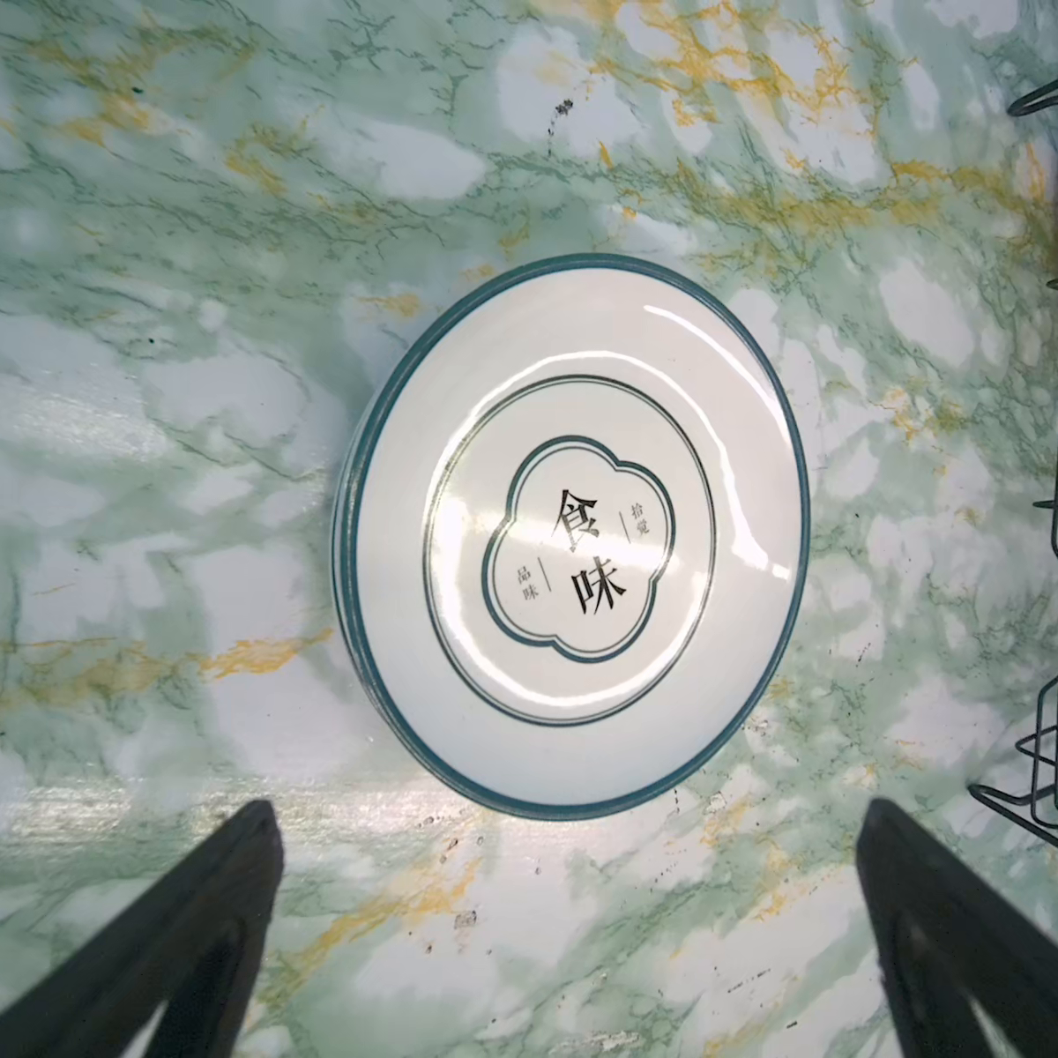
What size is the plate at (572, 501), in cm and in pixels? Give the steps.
True span ≈ 17.7 cm
Edge pixels: (425, 765), (723, 308)
Span in pixels = √((723 − 425)² + (765 − 308)²) = 546 px
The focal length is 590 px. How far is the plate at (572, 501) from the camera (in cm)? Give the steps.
Distance from the camera = focal length × true span ÷ span in pixels = 590 × 17.7 ÷ 546 = 19.1 cm
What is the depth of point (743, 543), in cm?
24.0
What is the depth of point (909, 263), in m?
0.32
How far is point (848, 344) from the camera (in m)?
0.30
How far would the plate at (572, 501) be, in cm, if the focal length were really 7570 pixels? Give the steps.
Distance from the camera = focal length × true span ÷ span in pixels = 7570 × 17.7 ÷ 546 = 245.4 cm
